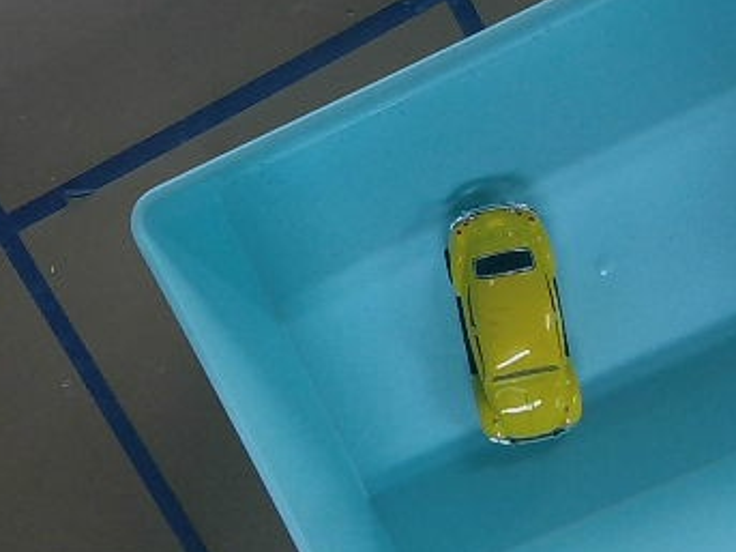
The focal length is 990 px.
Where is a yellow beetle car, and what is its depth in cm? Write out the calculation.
Location: (498, 260)
Edge pixels: (488, 206), (539, 439)
Span in pixels = √((539 − 488)² + (439 − 206)²) = 239 px
Physical span ≈ 10.9 cm
Distance = focal length × physical span / span in pixels = 990 × 10.9 / 239 = 45.2 cm
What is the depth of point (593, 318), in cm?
46.6
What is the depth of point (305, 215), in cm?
46.4
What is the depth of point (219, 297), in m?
0.410
